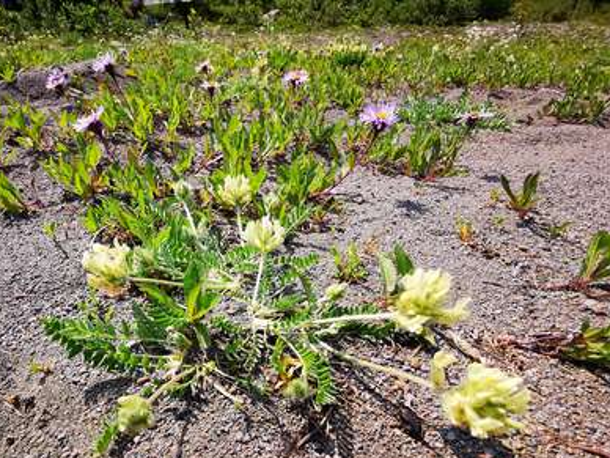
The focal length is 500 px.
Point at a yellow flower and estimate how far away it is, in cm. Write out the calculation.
Location: (486, 402)
Edges: (442, 403), (529, 398)
Size in pixels = √((529 - 442)² + (403 - 398)²) = 87 px
Actual size ≈ 2.9 cm
Distance = focal length · actual size / size in pixels = 500 · 2.9 / 87 = 16.7 cm
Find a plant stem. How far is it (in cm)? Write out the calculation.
Location: (376, 367)
Edges: (319, 345), (433, 386)
Size in pixels = √((433 - 319)² + (386 - 345)²) = 121 px
Actual size ≈ 5.0 cm
Distance = focal length · actual size / size in pixels = 500 · 5.0 / 121 = 20.7 cm
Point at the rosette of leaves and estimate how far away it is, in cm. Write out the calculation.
Location: (252, 320)
Edges: (49, 320), (521, 381)
Size in pixels = √((521 - 49)² + (381 - 320)²) = 476 px
Actual size ≈ 22.2 cm
Distance = focal length · actual size / size in pixels = 500 · 22.2 / 476 = 23.3 cm
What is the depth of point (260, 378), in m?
0.23
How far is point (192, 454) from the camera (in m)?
0.20
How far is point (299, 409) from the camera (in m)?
0.21
